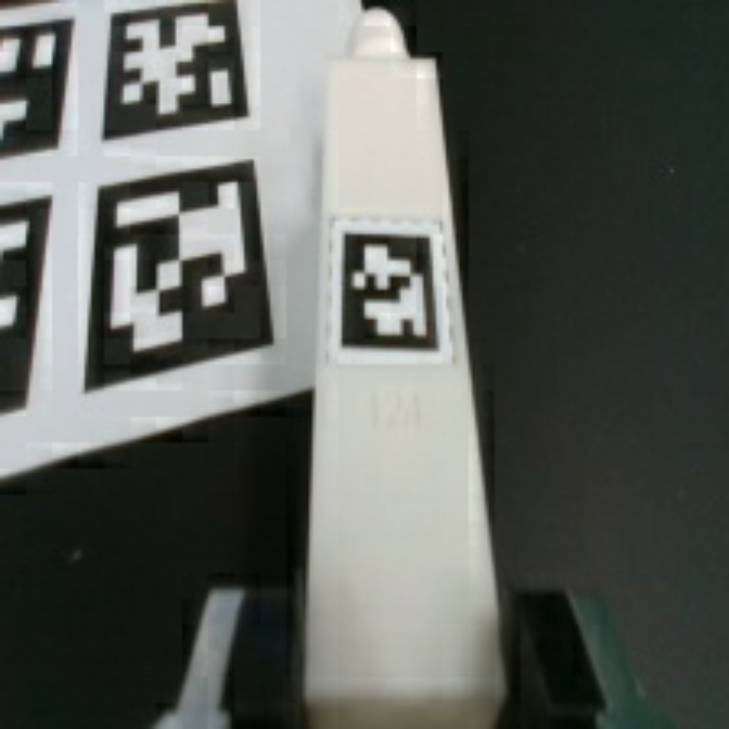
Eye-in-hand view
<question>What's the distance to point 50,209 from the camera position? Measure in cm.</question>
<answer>approx. 15.8 centimetres</answer>
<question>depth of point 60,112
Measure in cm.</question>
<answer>approx. 17.7 centimetres</answer>
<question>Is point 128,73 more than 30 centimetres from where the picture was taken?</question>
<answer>no</answer>
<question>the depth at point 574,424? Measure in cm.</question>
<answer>approx. 13.6 centimetres</answer>
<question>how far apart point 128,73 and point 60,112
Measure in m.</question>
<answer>approx. 0.024 metres</answer>
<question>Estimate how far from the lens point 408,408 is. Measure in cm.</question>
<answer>approx. 9.8 centimetres</answer>
